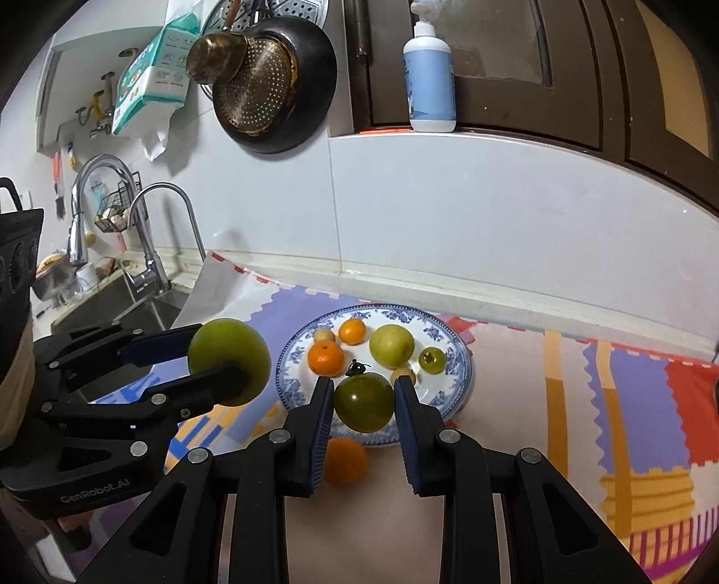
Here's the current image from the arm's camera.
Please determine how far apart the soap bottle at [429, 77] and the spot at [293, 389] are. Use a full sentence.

The segment joining the soap bottle at [429, 77] and the spot at [293, 389] has a length of 15.2 inches.

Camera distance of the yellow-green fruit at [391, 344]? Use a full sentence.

The yellow-green fruit at [391, 344] sits 11.3 inches from the camera.

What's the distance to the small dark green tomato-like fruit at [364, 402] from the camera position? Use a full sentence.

The camera is separated from the small dark green tomato-like fruit at [364, 402] by 4.3 inches.

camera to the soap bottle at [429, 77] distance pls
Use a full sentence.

Measured from the camera, the soap bottle at [429, 77] is 9.0 inches away.

